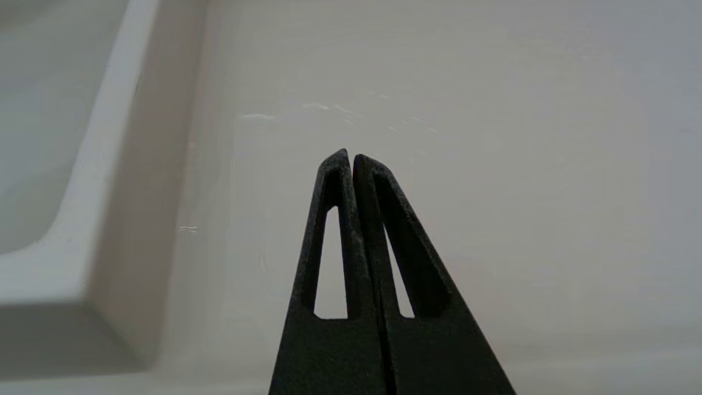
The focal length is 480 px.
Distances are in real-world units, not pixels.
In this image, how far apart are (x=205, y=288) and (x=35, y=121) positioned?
0.625 ft

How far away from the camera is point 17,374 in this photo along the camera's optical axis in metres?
0.177

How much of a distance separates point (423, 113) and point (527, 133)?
0.054m

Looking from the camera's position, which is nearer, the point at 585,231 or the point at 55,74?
the point at 585,231

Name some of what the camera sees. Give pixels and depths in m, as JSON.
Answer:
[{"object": "counter", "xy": [474, 71], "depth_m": 0.279}]

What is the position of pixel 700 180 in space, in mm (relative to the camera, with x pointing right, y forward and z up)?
(168, 237, 8)

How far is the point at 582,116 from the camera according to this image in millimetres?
260

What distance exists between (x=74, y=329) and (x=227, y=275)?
0.218 feet

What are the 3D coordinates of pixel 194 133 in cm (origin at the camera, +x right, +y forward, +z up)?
(-8.5, 25.1, 3.5)

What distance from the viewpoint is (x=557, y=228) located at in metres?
0.221

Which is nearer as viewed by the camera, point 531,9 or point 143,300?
point 143,300

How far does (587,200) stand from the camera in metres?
0.230

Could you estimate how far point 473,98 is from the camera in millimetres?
266

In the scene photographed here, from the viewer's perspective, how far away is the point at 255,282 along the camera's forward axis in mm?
204

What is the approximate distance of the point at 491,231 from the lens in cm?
22.0

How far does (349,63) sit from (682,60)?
0.194 m

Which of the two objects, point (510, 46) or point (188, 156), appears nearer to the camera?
point (188, 156)

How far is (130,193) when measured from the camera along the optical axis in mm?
173
